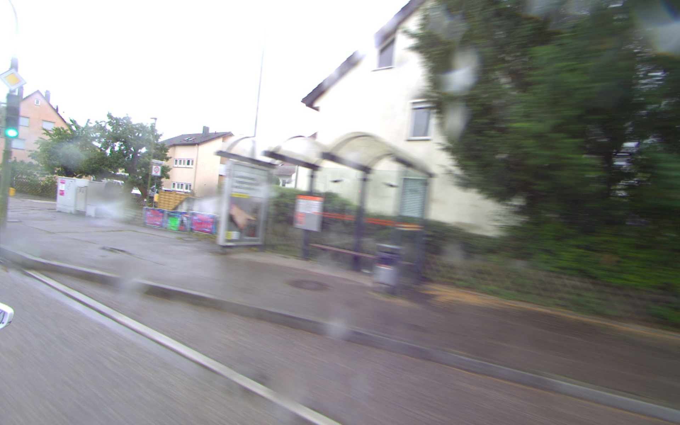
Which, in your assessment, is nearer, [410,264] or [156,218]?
[410,264]

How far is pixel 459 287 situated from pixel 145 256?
6.55 m

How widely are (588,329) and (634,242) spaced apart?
5.45 feet

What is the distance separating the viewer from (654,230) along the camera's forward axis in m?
5.64

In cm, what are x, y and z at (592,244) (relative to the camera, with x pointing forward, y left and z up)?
(623, -447, -38)

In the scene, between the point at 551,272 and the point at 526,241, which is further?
the point at 526,241

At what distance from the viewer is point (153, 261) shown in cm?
700

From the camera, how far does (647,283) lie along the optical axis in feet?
18.4

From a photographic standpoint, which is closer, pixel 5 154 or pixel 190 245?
pixel 190 245

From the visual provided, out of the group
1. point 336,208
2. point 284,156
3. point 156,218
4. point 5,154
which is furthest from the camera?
point 5,154

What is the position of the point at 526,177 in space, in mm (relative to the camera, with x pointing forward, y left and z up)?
(5790, -3068, 713)

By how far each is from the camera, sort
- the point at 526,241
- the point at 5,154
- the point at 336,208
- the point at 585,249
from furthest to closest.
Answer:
the point at 5,154, the point at 336,208, the point at 526,241, the point at 585,249

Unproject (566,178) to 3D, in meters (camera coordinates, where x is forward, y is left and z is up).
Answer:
(4.83, -3.12, 0.58)

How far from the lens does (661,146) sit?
13.3 feet

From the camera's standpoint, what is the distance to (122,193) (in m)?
30.0

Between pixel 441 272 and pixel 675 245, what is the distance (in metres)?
3.69

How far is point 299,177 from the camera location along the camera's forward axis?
29183mm

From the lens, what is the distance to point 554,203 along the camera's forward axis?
6.36m

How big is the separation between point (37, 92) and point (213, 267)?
4984 centimetres

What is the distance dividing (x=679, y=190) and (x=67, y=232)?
43.0ft

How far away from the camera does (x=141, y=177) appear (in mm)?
30494

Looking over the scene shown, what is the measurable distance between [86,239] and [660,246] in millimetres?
12279

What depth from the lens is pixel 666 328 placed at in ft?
17.8
